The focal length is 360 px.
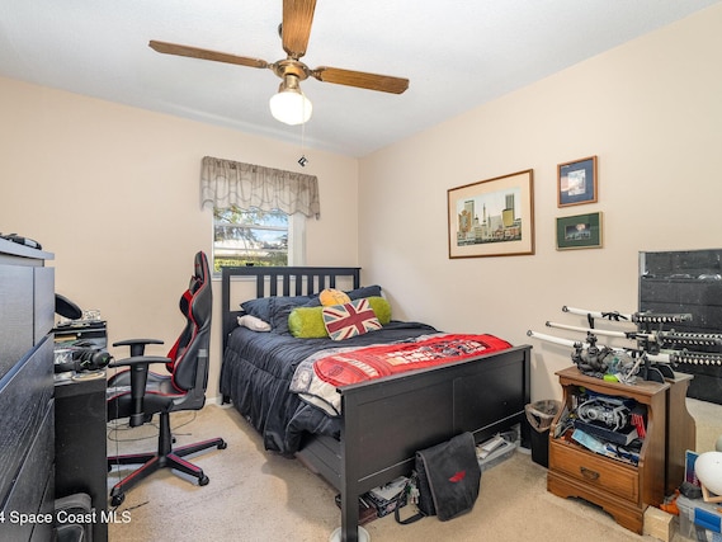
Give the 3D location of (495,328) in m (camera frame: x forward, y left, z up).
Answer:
(2.85, -1.07, -0.45)

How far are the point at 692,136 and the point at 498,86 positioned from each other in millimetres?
1242

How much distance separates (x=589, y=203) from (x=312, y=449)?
7.38ft

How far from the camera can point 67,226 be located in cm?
279

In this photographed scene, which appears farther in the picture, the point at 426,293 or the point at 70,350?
the point at 426,293

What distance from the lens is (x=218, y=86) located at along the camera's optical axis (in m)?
2.68

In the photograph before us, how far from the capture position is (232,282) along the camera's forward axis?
348cm

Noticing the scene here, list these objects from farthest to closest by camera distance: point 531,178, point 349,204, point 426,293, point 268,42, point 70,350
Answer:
point 349,204 → point 426,293 → point 531,178 → point 268,42 → point 70,350

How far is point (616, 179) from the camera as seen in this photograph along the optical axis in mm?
2197

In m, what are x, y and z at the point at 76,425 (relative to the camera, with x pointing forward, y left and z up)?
(1.33, 1.04, -0.57)

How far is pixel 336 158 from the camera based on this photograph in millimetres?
4155

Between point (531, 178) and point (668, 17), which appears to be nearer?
point (668, 17)

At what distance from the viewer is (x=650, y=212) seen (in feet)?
6.79

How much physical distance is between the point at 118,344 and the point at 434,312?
8.10 feet

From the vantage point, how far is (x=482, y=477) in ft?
7.06

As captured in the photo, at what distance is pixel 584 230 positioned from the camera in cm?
233

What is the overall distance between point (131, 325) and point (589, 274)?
3462mm

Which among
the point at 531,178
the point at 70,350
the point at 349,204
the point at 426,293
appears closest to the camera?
the point at 70,350

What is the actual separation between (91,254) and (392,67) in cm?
267

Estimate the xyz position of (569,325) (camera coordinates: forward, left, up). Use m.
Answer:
(2.35, -1.36, -0.36)

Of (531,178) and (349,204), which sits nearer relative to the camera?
(531,178)

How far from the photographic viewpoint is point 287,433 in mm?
1982

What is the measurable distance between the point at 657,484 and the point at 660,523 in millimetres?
196
